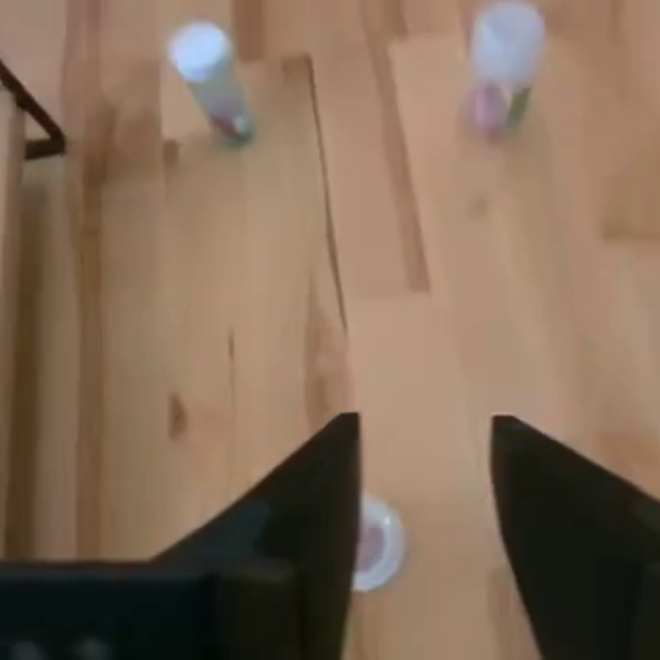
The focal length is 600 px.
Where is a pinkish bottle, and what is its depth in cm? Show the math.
Location: (376, 547)
Edges: (376, 588), (386, 502)
Span in the image = sqrt((386 - 376)^2 + (588 - 502)^2) = 87 px
Physical span ≈ 3.6 cm
Depth = focal length * physical span / span in the image = 600 * 3.6 / 87 = 24.8 cm
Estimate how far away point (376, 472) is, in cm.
26.7
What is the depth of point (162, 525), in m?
0.263
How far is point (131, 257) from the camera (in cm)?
30.4
